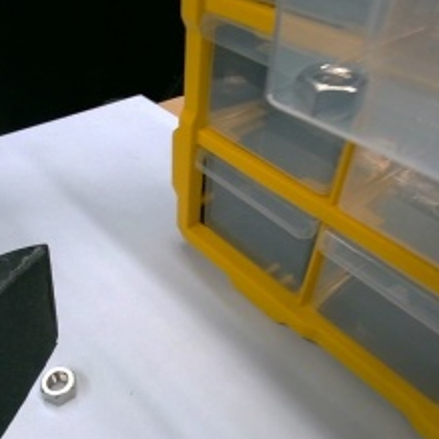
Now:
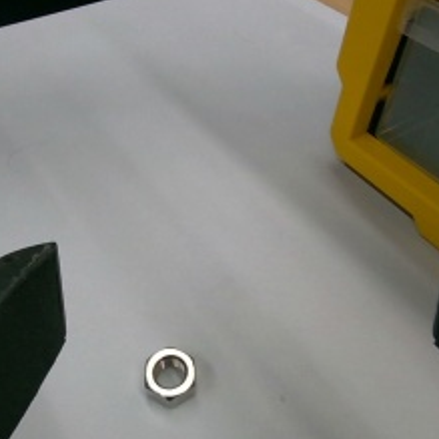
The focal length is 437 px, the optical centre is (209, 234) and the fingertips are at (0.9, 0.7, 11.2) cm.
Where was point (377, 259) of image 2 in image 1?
[206, 307]
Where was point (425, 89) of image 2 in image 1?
[223, 198]
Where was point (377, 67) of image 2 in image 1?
[191, 184]
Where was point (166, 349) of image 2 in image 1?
[56, 367]
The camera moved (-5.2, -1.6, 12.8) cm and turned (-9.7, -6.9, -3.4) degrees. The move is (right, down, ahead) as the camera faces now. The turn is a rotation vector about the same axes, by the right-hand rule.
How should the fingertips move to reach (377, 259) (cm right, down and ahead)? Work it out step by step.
Same point in image 1: (206, 307)
Lens distortion: small
With the camera's turn undone = (206, 307) rotated by (9.7, 6.9, 3.4) degrees = (256, 234)
Shift in x = 256 - 377 = -121 px
Pixels from centre = 256 - 209 = 47 px
Depth = (focal length * move right - pixels from centre * move ahead) / shift = (437 * (-5.2) - 47 * 12.8) / (-121) = (-2272.4 - 601.6) / (-121) = -2874 / (-121) = 23.8 cm
Right of the camera = (x - centre x) * depth / focal length = (377 - 209) * 23.8 / 437 = 9.1 cm
Down from the camera = (y - centre y) * depth / focal length = (259 - 234) * 23.8 / 437 = 1.4 cm
From the fingertips = (right, down, depth) - fingertips = (9.1, 1.4, 23.8) - (0.9, 0.7, 11.2) = (8.2, 0.7, 12.6) cm
Is that point where the fingertips would close? no
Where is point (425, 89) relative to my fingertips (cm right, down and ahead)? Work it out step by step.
Same point in image 1: (223, 198)
Lens distortion: small
With the camera's turn undone = (223, 198) rotated by (9.7, 6.9, 3.4) degrees = (282, 123)
Shift in x = 282 - 425 = -143 px
Pixels from centre = 282 - 209 = 73 px
Depth = (focal length * move right - pixels from centre * move ahead) / shift = (437 * (-5.2) - 73 * 12.8) / (-143) = (-2272.4 - 934.4) / (-143) = -3206.8 / (-143) = 22.4 cm
Right of the camera = (x - centre x) * depth / focal length = (425 - 209) * 22.4 / 437 = 11.1 cm
Down from the camera = (y - centre y) * depth / focal length = (89 - 234) * 22.4 / 437 = -7.4 cm
From the fingertips = (right, down, depth) - fingertips = (11.1, -7.4, 22.4) - (0.9, 0.7, 11.2) = (10.2, -8.1, 11.2) cm
Is that point where the fingertips would close? no
